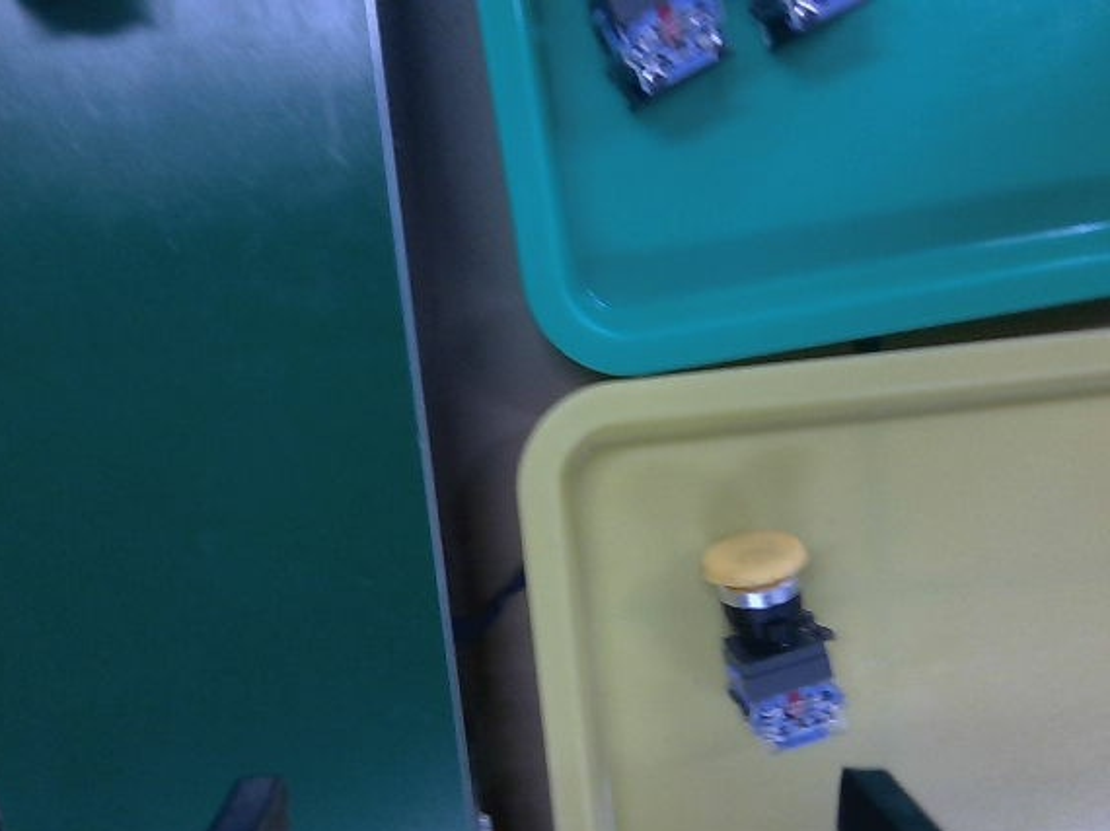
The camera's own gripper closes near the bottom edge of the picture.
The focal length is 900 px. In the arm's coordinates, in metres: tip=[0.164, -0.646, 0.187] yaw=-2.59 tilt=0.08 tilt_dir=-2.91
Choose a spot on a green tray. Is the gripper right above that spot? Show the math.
Green tray: pixel (896, 174)
Where the gripper would land: (487, 560)
Error right in the image ≈ 0.152 m
Error up in the image ≈ 0.144 m
Image right, in the arm's axes = (cos(yaw), sin(yaw)) = (cos(-2.59), sin(-2.59)) = (-0.852, -0.524)
Image up, in the arm's axes = (-sin(yaw), cos(yaw)) = (0.524, -0.852)
Move = error right · image right + error up · image up = 0.152 · (-0.852, -0.524) + 0.144 · (0.524, -0.852) = (-0.054, -0.202) m
Target = tip + move = (0.164, -0.646) + (-0.054, -0.202) = (0.110, -0.848) m
Length of the move = √((-0.054)² + (-0.202)²) = 0.209 m
Lined up (within 0.02 m)? 0.209 ≥ 0.02, so no
